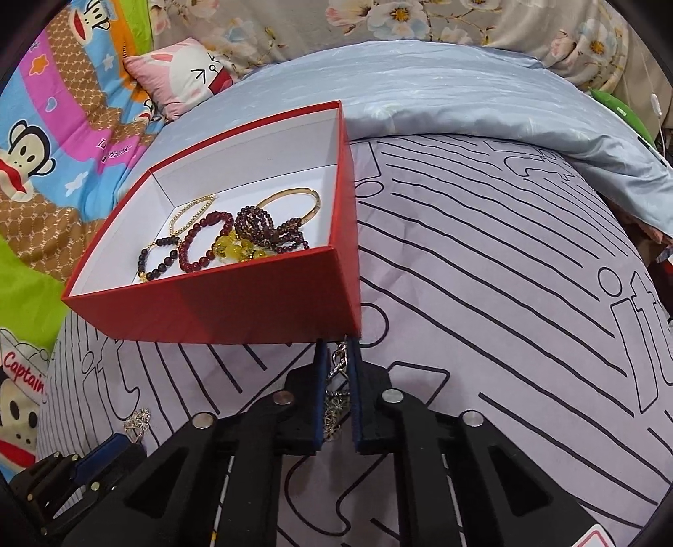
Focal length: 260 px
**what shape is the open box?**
it's rectangular.

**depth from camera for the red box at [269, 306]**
Depth: 10.3 centimetres.

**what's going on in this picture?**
a black gripper is holding a silvery chain-like piece over a bed, next to an open red box with bracelets and beads in it.

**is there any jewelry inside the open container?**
yes, there is

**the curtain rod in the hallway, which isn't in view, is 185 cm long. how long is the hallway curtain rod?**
the hallway curtain rod is 185 cm long.

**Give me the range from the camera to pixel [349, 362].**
I'd estimate 10.3 centimetres.

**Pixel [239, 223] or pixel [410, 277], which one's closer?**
Pixel [410, 277] sits closer.

